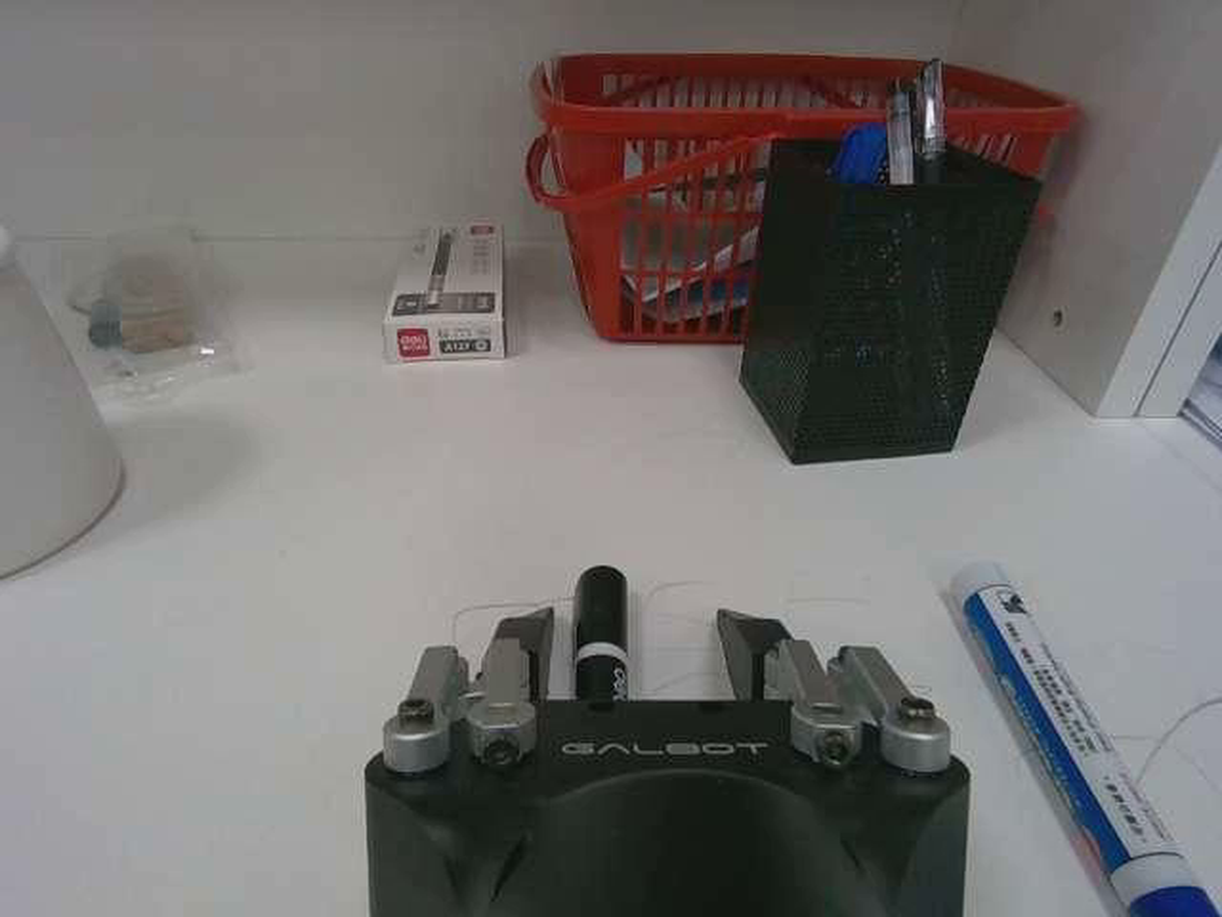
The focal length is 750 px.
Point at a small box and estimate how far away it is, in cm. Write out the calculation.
Pixel: (447, 297)
Endpoints: (391, 293), (503, 290)
Apparent span = √((503 − 391)² + (293 − 290)²) = 112 px
Real span ≈ 5.7 cm
Depth = focal length × real span ÷ apparent span = 750 × 5.7 ÷ 112 = 38.2 cm
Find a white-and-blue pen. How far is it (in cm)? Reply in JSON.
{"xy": [1068, 744], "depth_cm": 18.2}
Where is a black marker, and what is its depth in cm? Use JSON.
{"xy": [598, 631], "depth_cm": 20.9}
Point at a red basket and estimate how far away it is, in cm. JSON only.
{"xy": [766, 172], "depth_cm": 29.3}
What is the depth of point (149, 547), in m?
0.257
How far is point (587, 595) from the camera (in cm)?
22.2
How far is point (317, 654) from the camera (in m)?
0.220
